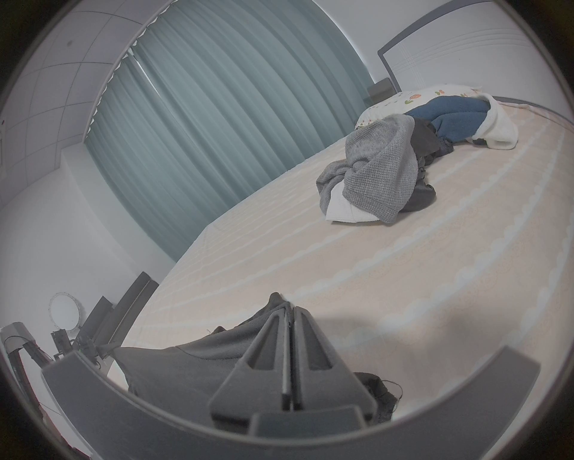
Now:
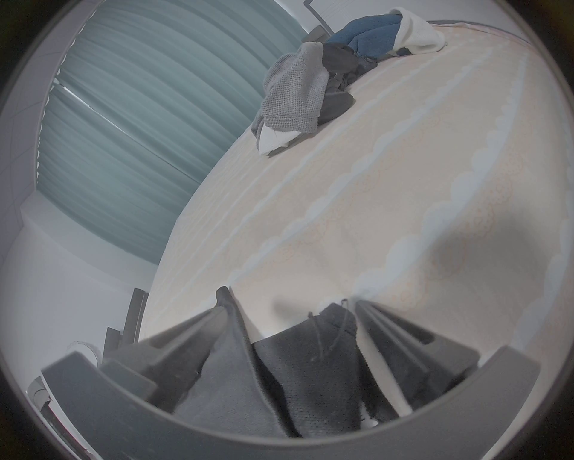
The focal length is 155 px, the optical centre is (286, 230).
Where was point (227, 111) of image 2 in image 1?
[283, 141]
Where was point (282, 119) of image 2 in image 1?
[366, 200]
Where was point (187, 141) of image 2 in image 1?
[239, 158]
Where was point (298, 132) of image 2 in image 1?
[376, 218]
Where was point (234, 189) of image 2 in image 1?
[286, 241]
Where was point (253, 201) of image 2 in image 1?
[313, 275]
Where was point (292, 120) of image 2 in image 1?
[376, 205]
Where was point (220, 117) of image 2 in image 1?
[276, 145]
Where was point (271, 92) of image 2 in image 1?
[364, 168]
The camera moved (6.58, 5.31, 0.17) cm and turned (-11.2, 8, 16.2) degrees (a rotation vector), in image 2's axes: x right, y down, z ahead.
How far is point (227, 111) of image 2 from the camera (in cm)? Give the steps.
Same point in image 1: (283, 141)
Lens distortion: too large to triangulate
Depth by eye ≈ 107.5 cm
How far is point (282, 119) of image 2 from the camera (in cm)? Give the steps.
Same point in image 1: (366, 200)
Lens distortion: too large to triangulate
Depth by eye ≈ 18.9 cm
